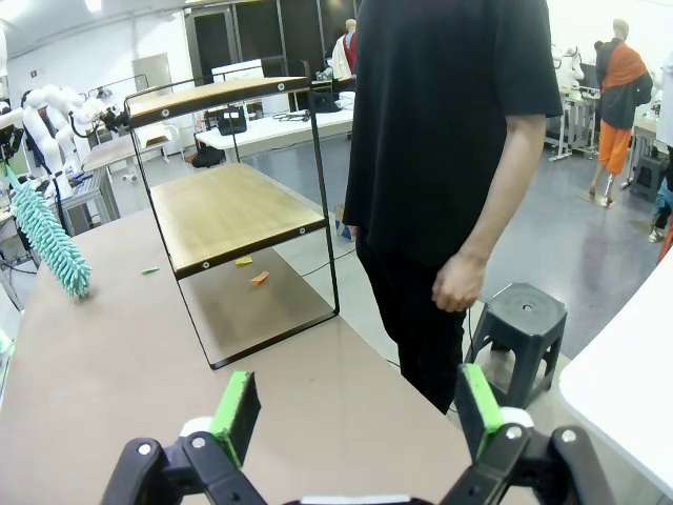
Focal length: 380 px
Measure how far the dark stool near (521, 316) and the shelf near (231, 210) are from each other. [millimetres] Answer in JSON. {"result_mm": 968}
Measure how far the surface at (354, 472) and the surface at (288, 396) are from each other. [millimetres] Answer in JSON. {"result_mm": 135}
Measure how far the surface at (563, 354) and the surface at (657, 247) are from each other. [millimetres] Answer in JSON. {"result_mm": 1417}
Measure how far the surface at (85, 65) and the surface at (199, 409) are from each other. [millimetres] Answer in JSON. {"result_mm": 6134}
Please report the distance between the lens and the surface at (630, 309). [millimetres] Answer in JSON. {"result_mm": 482}
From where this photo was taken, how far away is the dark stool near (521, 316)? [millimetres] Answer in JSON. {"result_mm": 1114}
